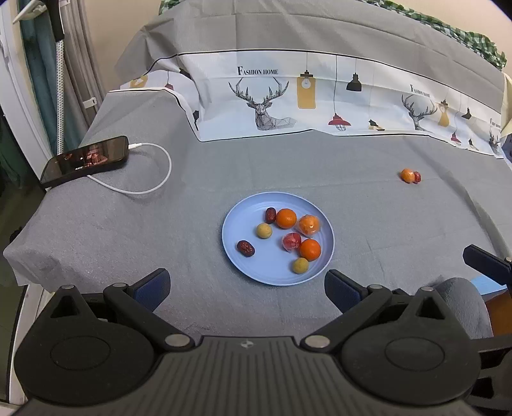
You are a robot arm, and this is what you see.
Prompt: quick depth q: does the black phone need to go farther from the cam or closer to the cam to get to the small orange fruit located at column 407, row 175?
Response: farther

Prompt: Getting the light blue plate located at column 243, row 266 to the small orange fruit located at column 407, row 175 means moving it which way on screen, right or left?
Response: right

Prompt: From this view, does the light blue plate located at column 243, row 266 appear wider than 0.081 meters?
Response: Yep.

